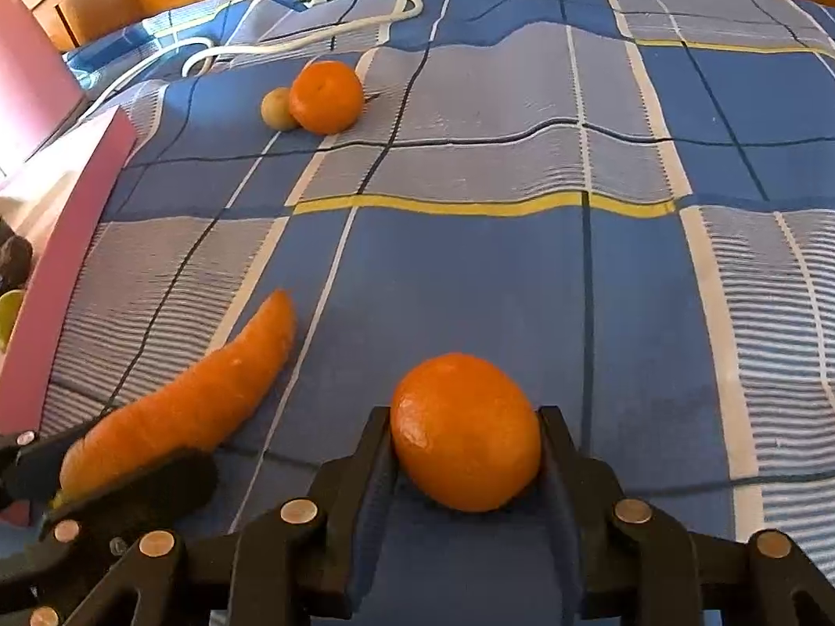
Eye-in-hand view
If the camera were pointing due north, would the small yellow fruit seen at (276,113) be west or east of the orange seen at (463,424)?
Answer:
West
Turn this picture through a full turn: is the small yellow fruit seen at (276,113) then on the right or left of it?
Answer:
Left
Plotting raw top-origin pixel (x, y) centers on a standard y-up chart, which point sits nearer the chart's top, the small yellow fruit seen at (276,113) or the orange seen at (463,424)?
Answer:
The orange
